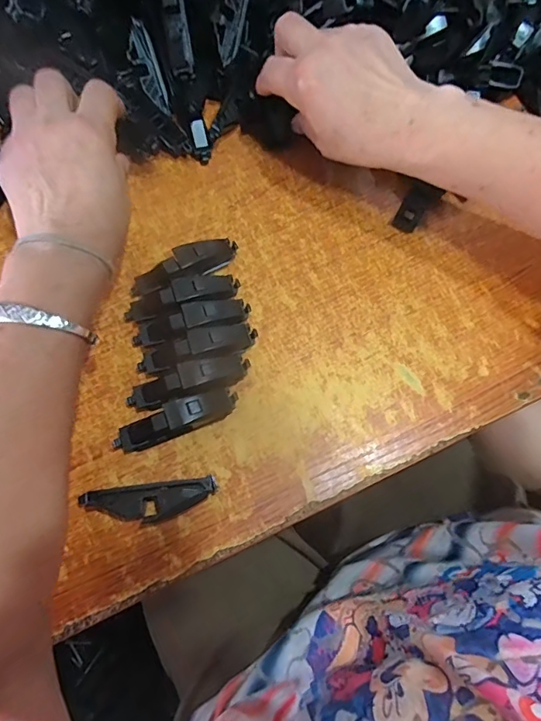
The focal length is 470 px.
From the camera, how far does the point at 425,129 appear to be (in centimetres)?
29.2

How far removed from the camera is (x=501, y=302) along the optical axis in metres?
0.350

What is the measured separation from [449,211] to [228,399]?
23.6 cm

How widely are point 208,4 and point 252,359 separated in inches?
11.51

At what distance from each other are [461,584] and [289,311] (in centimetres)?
21.0

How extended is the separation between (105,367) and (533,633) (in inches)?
11.25

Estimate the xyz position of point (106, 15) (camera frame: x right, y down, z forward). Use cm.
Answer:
(-12.7, -26.7, 36.1)

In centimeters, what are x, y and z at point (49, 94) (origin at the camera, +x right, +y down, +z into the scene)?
(-14.3, -17.3, 30.3)

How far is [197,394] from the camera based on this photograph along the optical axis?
30.0cm

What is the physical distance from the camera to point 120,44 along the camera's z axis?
37.2cm

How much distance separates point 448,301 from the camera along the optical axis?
1.145 feet

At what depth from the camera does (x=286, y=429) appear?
31.4 cm

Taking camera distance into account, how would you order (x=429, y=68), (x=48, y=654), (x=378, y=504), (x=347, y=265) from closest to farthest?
(x=48, y=654)
(x=347, y=265)
(x=429, y=68)
(x=378, y=504)

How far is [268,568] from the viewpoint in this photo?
1.387 ft

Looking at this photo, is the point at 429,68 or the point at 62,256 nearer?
the point at 62,256

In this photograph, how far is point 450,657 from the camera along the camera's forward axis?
0.707ft

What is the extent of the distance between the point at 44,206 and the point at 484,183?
0.893 ft

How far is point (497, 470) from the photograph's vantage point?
1.888 feet

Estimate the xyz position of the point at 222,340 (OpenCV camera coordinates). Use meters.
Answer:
(-0.033, -0.013, 0.314)

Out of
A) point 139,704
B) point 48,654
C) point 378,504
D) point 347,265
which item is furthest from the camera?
point 139,704

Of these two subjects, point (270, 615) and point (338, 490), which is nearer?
point (338, 490)

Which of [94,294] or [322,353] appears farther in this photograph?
[322,353]

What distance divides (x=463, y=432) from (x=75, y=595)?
266 mm
